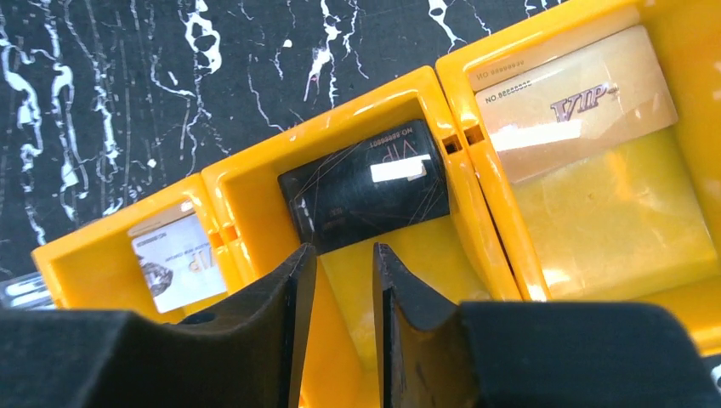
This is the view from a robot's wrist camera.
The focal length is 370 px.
**Question:** Am I to the right of the VIP card seen at 589,101, meaning I should slide left? Answer yes or no.
**Answer:** no

**Question:** How far must I push the gripper forward so the fingertips line up with the VIP card seen at 589,101, in cm?
**Answer:** 8.3

